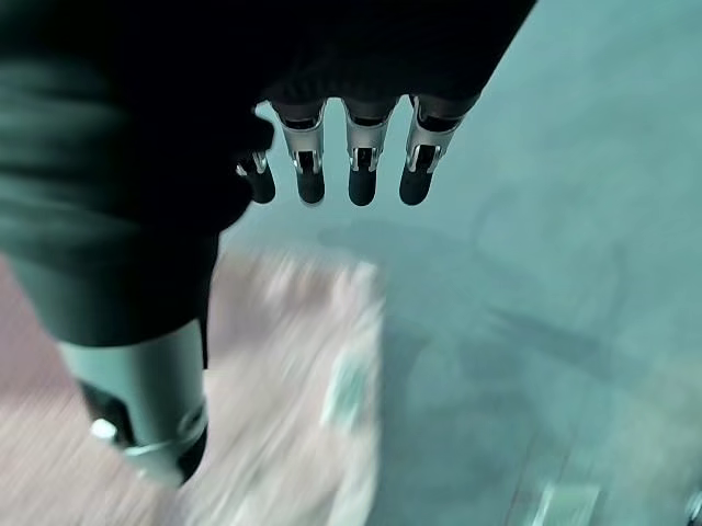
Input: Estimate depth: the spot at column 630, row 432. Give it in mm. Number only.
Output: 408
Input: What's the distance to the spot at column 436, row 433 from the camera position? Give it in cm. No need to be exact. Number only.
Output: 31
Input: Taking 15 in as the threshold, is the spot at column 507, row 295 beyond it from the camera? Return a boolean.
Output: false
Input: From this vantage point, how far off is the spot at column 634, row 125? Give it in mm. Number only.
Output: 303
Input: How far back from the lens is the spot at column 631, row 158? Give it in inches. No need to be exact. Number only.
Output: 12
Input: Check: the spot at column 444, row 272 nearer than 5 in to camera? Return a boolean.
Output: false
